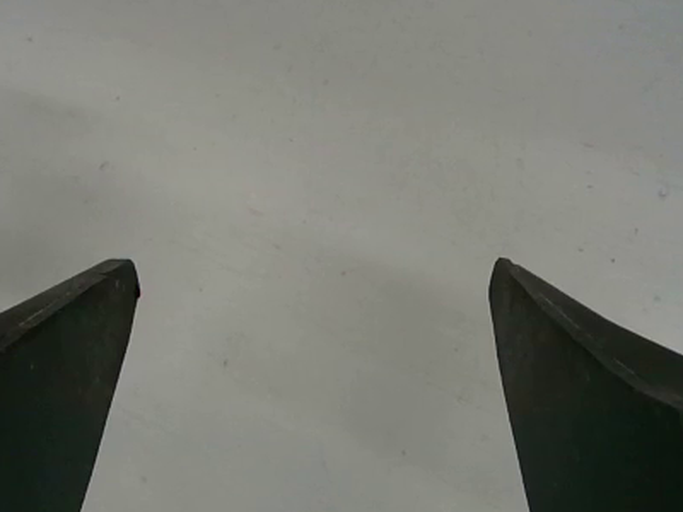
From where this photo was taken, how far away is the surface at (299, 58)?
around 0.375m
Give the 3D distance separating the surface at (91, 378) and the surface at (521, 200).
around 0.236m
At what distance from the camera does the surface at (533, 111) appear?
around 0.328m
